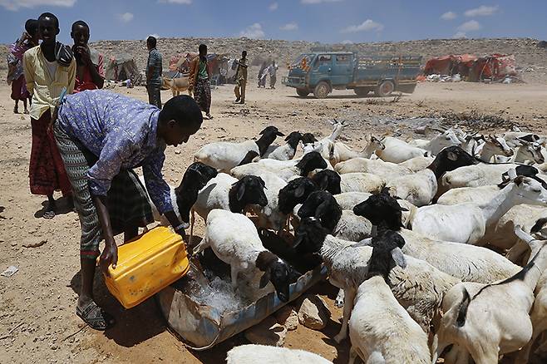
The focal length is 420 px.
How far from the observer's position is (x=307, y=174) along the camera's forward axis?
655 cm

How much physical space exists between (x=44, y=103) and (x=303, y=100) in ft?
50.3

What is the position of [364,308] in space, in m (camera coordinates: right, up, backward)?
(0.69, -0.96, -3.18)

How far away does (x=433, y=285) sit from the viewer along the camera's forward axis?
3574 millimetres

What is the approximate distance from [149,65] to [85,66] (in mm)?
5213

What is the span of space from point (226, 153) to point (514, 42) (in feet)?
167

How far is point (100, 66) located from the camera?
239 inches

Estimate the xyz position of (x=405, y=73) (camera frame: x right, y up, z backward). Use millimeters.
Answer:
(7095, 5842, -22531)

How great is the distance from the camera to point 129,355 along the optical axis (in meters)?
3.50

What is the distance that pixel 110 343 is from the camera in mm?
3604

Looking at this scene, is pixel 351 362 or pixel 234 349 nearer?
pixel 234 349

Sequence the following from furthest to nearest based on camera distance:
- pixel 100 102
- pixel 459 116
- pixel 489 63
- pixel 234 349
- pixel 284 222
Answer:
pixel 489 63, pixel 459 116, pixel 284 222, pixel 100 102, pixel 234 349

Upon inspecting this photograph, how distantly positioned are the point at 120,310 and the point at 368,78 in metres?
20.0

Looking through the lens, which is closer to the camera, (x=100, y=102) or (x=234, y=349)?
(x=234, y=349)

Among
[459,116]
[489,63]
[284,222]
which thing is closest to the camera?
[284,222]

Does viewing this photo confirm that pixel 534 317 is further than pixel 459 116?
No

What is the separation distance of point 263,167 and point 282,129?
5734 mm

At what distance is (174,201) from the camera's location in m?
5.07

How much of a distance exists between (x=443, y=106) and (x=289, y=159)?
12.8m

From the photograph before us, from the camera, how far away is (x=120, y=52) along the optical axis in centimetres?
3594

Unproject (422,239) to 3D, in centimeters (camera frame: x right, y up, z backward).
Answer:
(153, -59, -430)

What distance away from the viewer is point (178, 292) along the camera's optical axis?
11.6 ft

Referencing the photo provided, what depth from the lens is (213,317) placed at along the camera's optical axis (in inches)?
127
